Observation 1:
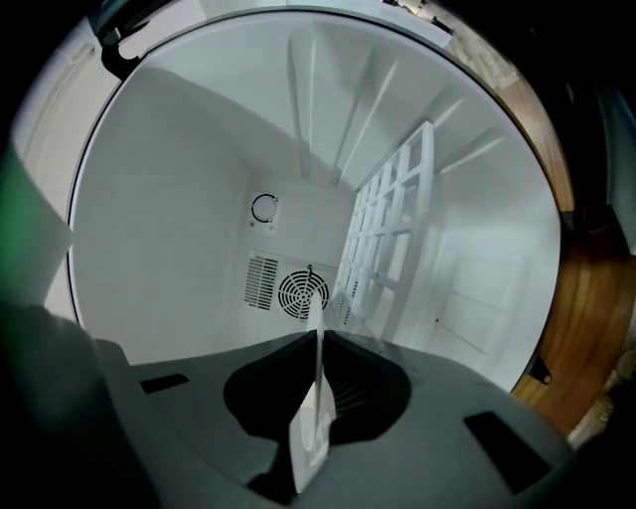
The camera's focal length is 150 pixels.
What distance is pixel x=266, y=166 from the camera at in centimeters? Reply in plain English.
I'd say 20.7 centimeters.
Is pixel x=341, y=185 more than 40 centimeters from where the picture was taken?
no
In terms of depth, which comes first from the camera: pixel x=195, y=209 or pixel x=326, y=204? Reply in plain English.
Going with pixel x=195, y=209.
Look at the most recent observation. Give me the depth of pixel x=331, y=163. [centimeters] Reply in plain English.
I'd say 17.9 centimeters.
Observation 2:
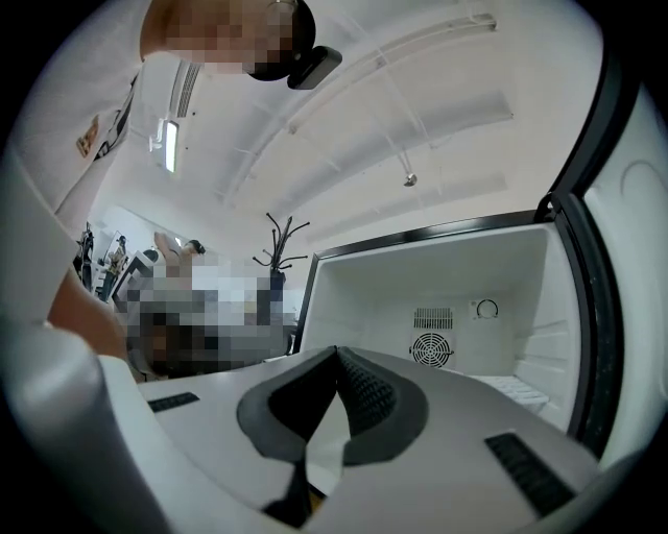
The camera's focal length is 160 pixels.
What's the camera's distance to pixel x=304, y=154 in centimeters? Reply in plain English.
I'd estimate 228.0 centimeters.
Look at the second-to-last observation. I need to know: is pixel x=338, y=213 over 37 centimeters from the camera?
no
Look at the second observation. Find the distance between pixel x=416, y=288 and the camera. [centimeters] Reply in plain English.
36.2 centimeters, roughly.
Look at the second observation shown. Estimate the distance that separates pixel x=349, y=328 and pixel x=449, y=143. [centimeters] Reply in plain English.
Somewhere around 290.0 centimeters.
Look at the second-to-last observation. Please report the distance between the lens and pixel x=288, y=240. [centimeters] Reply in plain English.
The depth is 26.0 centimeters.
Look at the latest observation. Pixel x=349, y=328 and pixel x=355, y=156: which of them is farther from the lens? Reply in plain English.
Pixel x=355, y=156, by depth.
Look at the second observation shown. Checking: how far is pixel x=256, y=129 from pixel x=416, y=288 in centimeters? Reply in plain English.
About 308.4 centimeters apart.
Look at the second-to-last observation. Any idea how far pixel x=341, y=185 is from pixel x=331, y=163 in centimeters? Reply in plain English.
Approximately 6.2 centimeters.
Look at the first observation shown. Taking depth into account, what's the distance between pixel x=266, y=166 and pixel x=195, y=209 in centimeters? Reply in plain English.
About 12.4 centimeters apart.
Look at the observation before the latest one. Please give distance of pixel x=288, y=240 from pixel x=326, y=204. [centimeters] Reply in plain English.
About 9.3 centimeters.
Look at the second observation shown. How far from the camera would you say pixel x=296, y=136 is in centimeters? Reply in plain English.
It's about 198.7 centimeters away.
